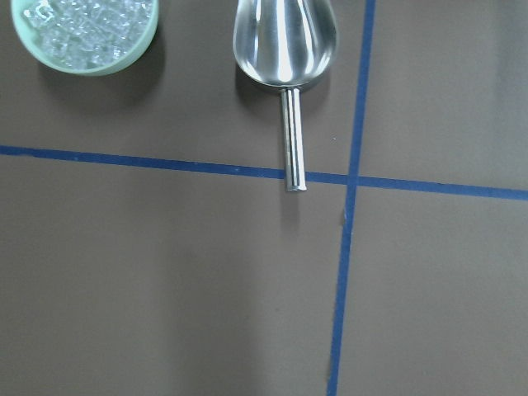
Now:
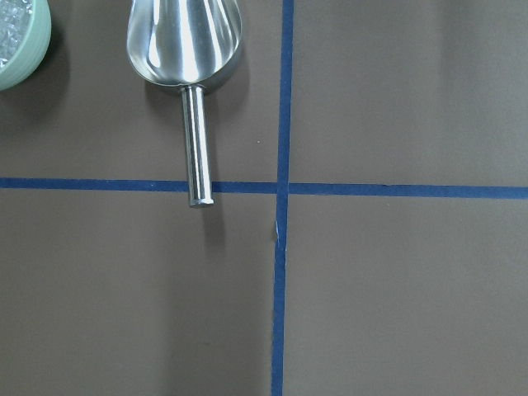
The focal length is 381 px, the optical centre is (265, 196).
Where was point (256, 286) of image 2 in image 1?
[324, 263]
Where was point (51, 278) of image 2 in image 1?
[141, 246]
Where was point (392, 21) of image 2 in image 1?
[457, 42]
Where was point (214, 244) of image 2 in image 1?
[289, 225]
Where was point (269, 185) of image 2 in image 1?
[340, 177]
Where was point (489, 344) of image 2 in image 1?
[515, 321]
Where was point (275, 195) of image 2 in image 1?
[345, 186]
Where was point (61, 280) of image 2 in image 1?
[150, 248]
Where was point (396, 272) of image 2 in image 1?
[444, 258]
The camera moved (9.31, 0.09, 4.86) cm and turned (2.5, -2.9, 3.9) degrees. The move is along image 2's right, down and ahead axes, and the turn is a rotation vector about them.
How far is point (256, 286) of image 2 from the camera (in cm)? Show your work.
Match in image 1: (324, 263)
Lens distortion: small
Corrected for the turn = (324, 263) rotated by (-2.5, 2.9, -3.9) degrees = (350, 276)
Shift in x = 350 - 256 = 94 px
Pixels from centre = 350 - 265 = 85 px
Depth = (focal length · move right - pixels from centre · move ahead) / shift = (381 · 9.31 - 85 · 4.86) / 94 = (3547.11 - 413.1) / 94 = 3134.01 / 94 = 33.3 cm
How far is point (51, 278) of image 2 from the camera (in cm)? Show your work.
Match in image 1: (141, 246)
Lens distortion: small
Corrected for the turn = (141, 246) rotated by (-2.5, 2.9, -3.9) degrees = (165, 270)
Shift in x = 165 - 51 = 114 px
Pixels from centre = 165 - 265 = -100 px
Depth = (focal length · move right - pixels from centre · move ahead) / shift = (381 · 9.31 - (-100) · 4.86) / 114 = (3547.11 - (-486)) / 114 = 4033.11 / 114 = 35.4 cm
